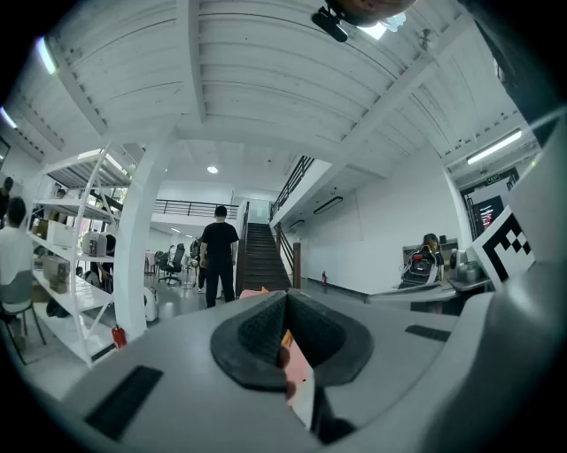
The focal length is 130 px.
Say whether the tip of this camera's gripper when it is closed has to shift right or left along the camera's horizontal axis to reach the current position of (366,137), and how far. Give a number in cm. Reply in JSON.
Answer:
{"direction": "right", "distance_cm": 113.4}

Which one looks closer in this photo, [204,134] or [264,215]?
[204,134]

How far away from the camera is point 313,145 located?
1.641 m

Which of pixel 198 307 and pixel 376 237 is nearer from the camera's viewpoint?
pixel 198 307

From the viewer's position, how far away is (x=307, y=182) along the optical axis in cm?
289.0

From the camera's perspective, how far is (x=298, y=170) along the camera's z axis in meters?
3.935

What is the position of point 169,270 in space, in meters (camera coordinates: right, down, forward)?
(-3.095, 1.217, 2.848)

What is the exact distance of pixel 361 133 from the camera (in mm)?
1460

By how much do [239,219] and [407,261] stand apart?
3424mm

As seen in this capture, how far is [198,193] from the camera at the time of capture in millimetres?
6608

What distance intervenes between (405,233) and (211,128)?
3.303 meters

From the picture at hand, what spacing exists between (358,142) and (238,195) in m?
7.206

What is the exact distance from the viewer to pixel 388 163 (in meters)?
2.045

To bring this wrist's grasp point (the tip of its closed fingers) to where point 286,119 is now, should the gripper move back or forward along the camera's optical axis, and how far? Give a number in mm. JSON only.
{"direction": "forward", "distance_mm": 1369}

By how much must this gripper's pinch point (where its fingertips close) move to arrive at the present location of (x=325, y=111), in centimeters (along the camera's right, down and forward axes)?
(50.0, -148.5, 122.6)

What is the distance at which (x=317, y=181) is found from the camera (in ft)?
8.254

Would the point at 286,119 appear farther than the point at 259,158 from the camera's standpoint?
No

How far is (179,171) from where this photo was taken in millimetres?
5846

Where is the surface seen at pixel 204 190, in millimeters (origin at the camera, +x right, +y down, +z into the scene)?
(-4526, -1946, 6745)

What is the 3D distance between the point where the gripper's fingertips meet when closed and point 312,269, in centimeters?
509.7

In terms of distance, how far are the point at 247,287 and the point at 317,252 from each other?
2.687m

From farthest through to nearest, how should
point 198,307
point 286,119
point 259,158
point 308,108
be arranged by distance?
point 259,158 > point 198,307 > point 286,119 > point 308,108

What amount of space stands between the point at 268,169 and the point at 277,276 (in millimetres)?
5422

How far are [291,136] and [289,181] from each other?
10.934 feet

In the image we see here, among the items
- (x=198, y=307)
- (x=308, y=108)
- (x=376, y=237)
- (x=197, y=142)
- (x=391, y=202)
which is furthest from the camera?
(x=197, y=142)

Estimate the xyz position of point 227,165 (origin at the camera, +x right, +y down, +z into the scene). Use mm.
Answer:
(-2932, -3031, 6193)

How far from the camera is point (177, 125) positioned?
1.156 metres
